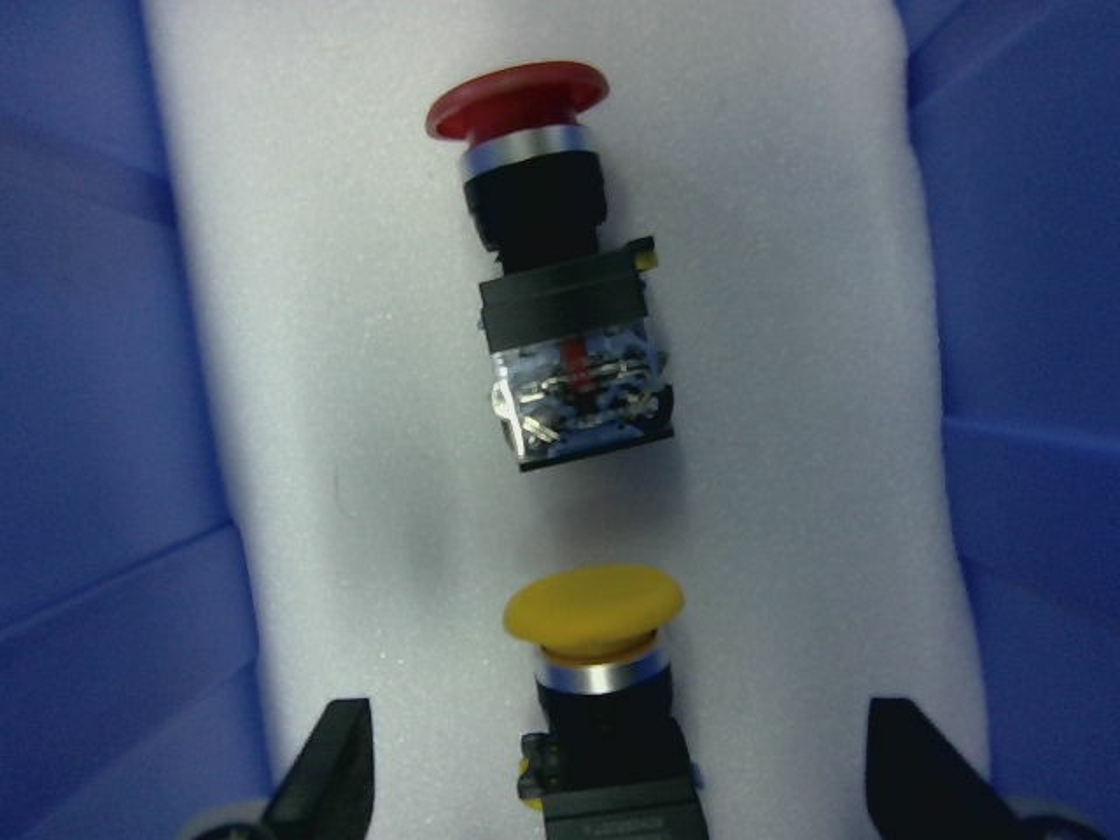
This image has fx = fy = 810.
The yellow button seen at 588,613 lies at roughly 169 millimetres from the camera.
The width of the yellow button seen at 588,613 is 37 millimetres.
